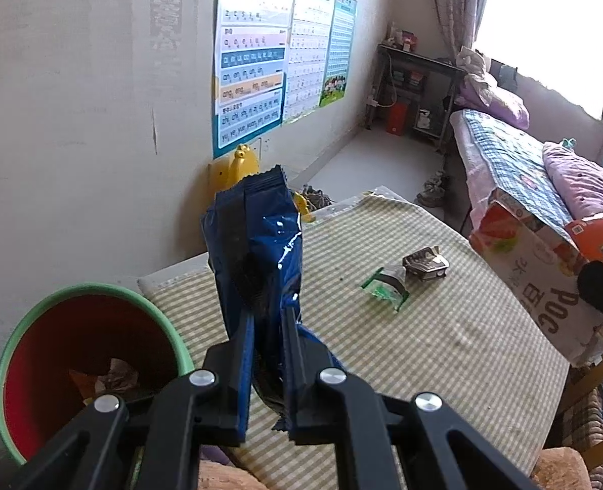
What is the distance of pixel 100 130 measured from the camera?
1.408 feet

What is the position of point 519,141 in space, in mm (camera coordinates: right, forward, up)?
(1267, 1390, 571)

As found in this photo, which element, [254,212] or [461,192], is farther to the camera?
[461,192]

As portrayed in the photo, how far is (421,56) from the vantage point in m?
2.057

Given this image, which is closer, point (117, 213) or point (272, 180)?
point (272, 180)

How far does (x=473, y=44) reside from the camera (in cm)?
195.7

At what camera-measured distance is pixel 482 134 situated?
1.281 meters

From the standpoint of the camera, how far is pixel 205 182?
31.24 inches

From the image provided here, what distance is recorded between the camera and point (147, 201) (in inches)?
24.30

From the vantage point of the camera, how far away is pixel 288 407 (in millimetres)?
73

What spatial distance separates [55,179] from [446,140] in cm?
262.8

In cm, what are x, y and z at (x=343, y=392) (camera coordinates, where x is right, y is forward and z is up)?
(1.1, 7.4, -3.8)

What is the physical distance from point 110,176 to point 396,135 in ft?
7.981

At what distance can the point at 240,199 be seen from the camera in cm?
14.6

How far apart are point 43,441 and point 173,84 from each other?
0.663 m

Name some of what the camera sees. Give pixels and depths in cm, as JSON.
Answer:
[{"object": "brown box", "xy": [428, 266], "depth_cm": 45.4}, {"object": "checked table", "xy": [448, 342], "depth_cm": 37.7}, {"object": "green wrapper", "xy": [387, 288], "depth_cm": 40.4}, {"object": "blue wrapper", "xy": [258, 246], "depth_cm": 13.2}, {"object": "red bin", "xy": [33, 352], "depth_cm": 26.3}]

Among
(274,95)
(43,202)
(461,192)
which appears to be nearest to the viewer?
(43,202)

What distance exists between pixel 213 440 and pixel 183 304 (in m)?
0.321
